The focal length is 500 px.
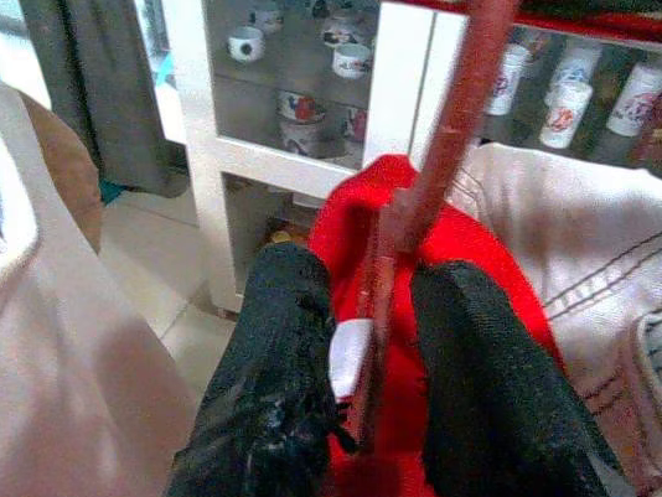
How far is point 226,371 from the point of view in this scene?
0.064 meters

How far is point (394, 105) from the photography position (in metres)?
0.625

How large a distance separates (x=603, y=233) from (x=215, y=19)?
650 millimetres

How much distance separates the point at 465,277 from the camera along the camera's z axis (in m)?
0.081

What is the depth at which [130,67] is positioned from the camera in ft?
3.472

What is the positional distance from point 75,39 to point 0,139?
3.272 ft

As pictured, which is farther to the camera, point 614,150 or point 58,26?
point 58,26

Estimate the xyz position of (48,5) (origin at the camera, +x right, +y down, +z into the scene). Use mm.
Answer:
(-562, -484, 985)

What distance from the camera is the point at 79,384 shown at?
0.258 m

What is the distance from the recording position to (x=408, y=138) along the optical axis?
2.114 feet

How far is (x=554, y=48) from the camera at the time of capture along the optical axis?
0.644 metres

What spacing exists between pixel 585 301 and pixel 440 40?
1.530 ft

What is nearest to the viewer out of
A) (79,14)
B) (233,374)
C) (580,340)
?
(233,374)

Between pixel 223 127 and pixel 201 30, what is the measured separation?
0.149 meters

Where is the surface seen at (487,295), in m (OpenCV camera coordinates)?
(0.024, 0.007, 0.077)

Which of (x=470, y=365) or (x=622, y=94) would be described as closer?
(x=470, y=365)

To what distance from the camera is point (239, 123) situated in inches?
31.66
